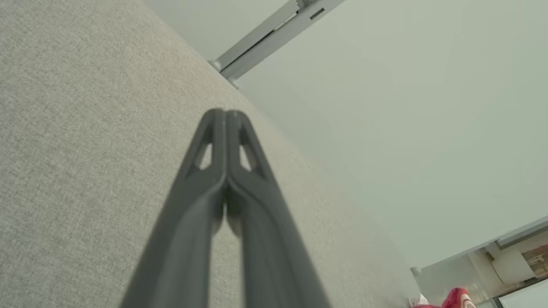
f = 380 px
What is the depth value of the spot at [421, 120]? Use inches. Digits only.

40.9

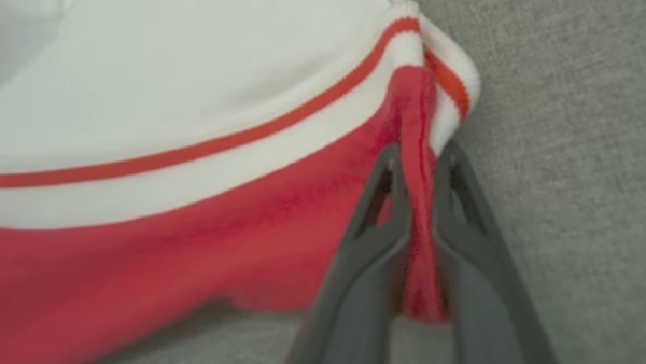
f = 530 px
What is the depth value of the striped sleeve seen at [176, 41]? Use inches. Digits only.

5.7

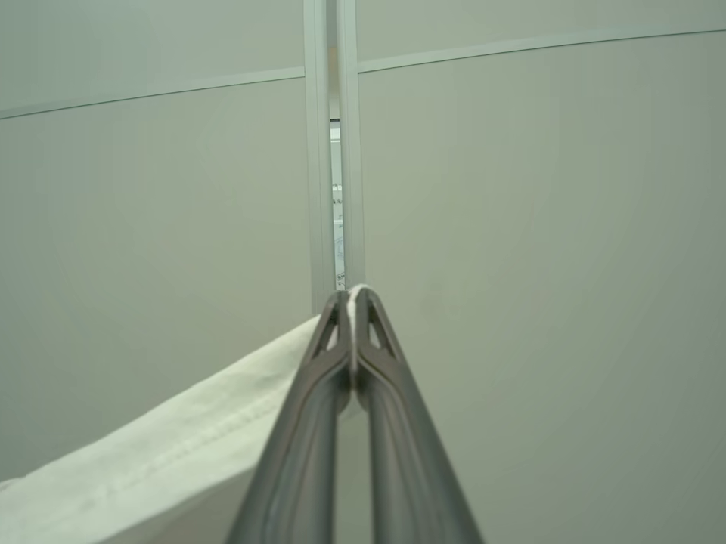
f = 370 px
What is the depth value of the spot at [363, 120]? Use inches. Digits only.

21.7

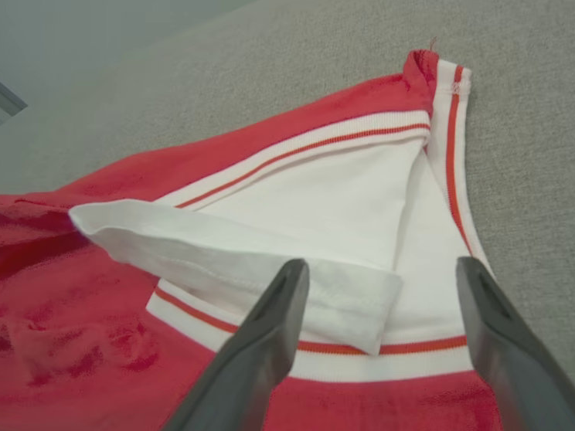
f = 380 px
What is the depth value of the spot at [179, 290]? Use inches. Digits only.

7.0

